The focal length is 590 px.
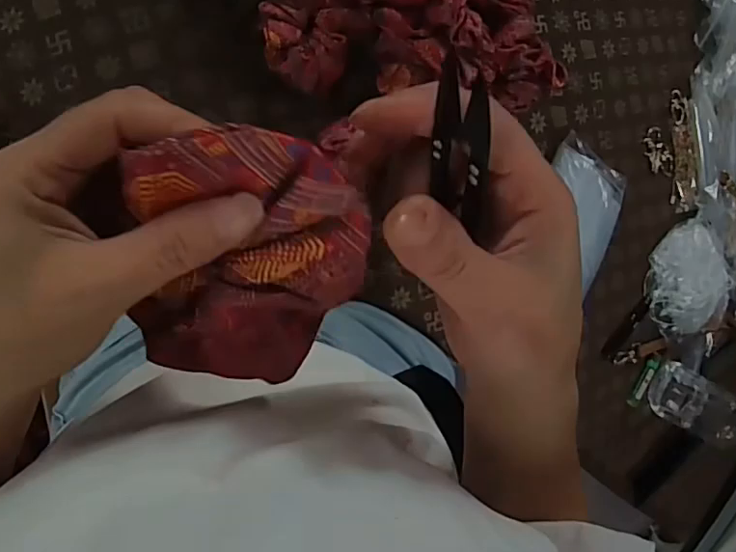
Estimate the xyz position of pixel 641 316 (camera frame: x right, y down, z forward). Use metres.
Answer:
(0.352, 0.041, 0.697)

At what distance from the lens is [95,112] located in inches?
6.10

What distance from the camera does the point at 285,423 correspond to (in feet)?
0.759

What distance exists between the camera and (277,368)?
22.6cm

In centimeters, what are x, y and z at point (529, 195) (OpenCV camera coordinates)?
(5.4, -2.7, 19.0)

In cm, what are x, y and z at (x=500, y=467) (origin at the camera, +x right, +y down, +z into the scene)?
(6.8, 8.9, 27.2)

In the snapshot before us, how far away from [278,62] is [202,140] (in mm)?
328

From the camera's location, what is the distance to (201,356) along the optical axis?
0.218 metres

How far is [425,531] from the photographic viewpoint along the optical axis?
18.9 cm

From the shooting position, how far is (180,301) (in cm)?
20.4

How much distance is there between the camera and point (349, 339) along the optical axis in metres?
0.400

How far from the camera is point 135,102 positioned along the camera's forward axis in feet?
0.528

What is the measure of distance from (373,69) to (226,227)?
0.380m

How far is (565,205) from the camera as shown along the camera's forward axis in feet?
0.626
